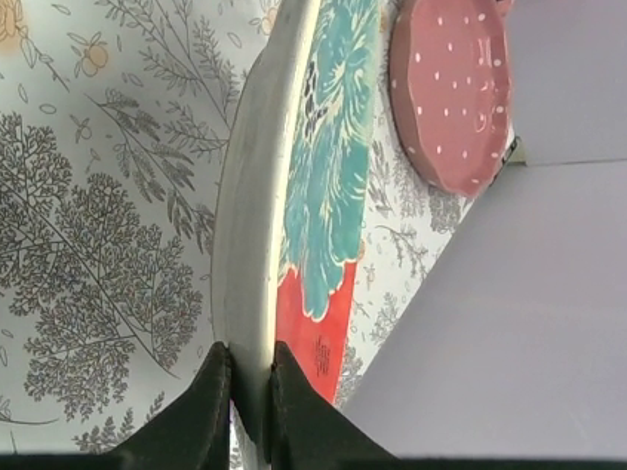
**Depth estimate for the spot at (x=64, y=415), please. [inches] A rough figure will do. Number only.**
10

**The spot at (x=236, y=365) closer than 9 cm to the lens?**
No.

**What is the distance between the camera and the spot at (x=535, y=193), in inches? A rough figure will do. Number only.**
26

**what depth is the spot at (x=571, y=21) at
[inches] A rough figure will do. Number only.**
23

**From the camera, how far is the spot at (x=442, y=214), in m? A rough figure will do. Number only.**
0.54

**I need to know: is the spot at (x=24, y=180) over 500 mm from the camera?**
No.

